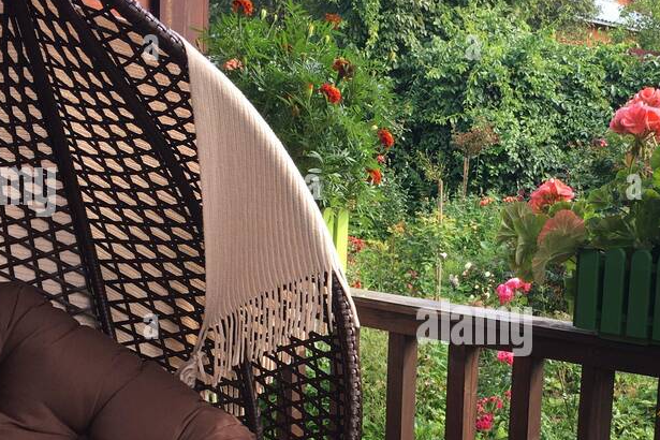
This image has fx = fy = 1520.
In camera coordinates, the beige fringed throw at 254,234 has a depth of 235.7 centimeters.
